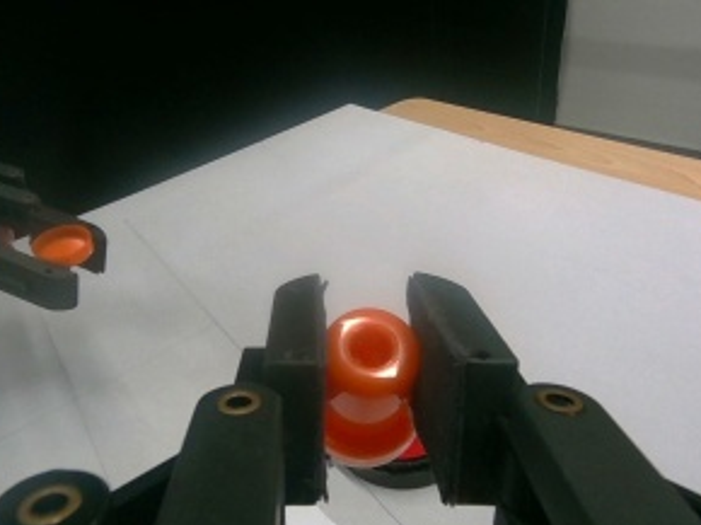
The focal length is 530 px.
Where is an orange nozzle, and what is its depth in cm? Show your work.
Position in the image: (64, 245)
Edge pixels: (32, 245), (93, 245)
Size in the image = 93 − 32 = 61 px
True size ≈ 2.7 cm
Distance from the camera = focal length × true size / size in the image = 530 × 2.7 / 61 = 23.5 cm
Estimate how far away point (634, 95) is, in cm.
149.7
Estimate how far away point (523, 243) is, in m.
0.34
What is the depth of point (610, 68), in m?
1.51
